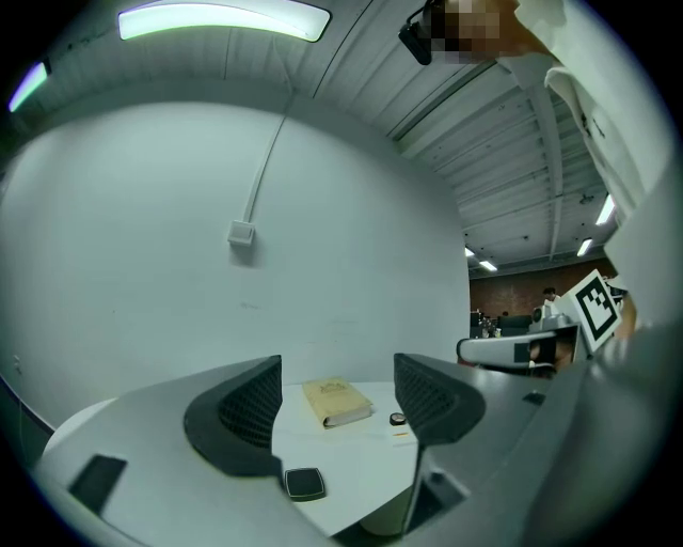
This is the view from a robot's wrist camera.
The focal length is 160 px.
Operator: Estimate the true distance between point (x=210, y=250) and point (x=351, y=332).
Robot: 70.2 cm.
Operator: For this image, determine the depth of point (x=467, y=235).
Robot: 282.2 cm.
Operator: Give the depth of point (x=221, y=281) relative to the camera.
Robot: 52.8 cm.
